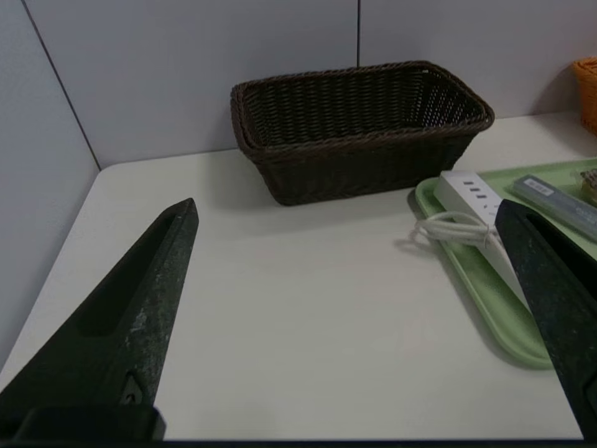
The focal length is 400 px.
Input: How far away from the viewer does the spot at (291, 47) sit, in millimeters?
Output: 541
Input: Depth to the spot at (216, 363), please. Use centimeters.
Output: 34.7
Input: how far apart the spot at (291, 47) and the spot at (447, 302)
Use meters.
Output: 0.385
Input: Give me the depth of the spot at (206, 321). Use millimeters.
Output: 381
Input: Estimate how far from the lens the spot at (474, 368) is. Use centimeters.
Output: 32.2
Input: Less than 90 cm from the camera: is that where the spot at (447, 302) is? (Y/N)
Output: Y
